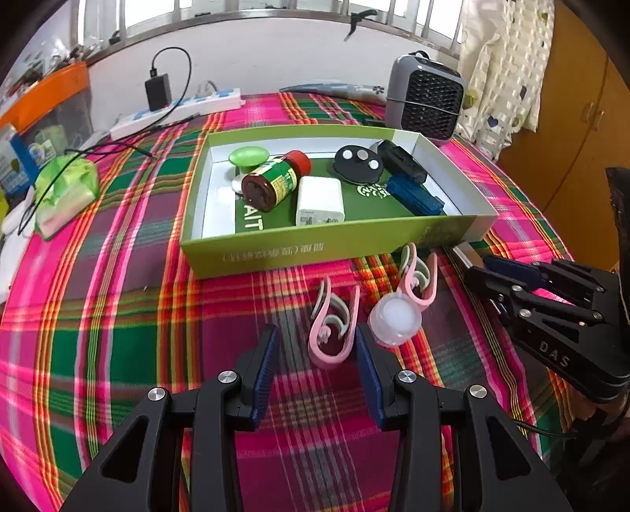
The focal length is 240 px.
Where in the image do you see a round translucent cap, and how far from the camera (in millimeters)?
(396, 319), 119 millimeters

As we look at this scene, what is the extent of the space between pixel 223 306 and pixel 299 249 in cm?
5.5

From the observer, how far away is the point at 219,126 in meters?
0.283

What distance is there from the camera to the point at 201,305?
0.131 meters

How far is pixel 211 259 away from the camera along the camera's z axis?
0.420ft

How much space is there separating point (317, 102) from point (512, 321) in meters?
0.454

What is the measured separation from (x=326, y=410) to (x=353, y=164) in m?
0.194

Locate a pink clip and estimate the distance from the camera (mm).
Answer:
[333,327], 131 mm

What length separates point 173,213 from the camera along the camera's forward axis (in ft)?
0.576

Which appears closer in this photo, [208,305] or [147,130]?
[208,305]

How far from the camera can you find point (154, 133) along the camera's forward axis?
0.929ft

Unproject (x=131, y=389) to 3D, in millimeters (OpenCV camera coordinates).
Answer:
(-103, 69, 95)

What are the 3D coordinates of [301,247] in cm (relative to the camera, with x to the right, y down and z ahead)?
(-0.7, -1.2, 13.8)

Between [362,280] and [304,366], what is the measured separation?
6.5cm

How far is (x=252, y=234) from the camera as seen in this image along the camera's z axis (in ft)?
0.397

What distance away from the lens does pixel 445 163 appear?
0.699 ft

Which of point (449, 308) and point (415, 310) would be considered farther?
point (449, 308)

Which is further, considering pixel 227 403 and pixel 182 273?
pixel 182 273

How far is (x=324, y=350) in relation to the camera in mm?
124
